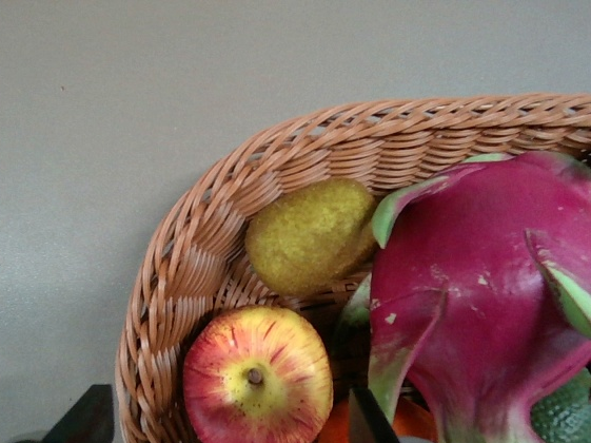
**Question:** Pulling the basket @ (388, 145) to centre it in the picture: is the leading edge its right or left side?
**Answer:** Left

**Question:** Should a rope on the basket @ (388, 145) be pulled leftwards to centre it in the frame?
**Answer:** Yes

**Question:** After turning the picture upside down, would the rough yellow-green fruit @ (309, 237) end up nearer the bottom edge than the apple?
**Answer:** Yes

